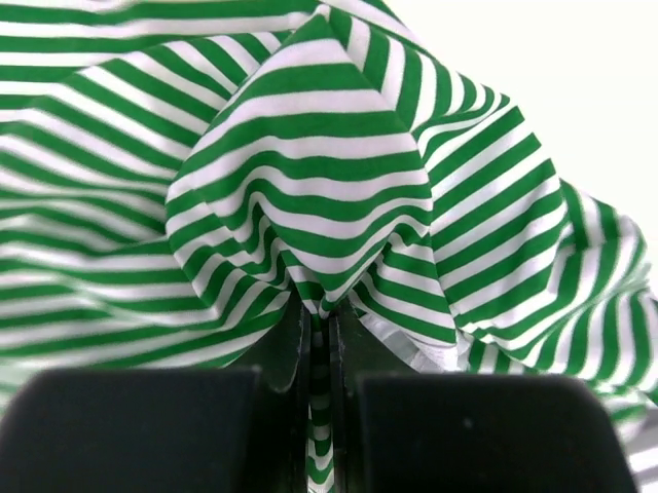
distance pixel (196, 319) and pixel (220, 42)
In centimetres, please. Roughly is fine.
9 centimetres

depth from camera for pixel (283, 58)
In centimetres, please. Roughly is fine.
11 centimetres

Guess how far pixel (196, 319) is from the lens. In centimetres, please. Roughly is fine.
14 centimetres

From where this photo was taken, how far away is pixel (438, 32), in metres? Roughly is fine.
0.14 metres

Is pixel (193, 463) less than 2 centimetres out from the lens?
nope

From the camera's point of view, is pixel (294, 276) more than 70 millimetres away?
yep

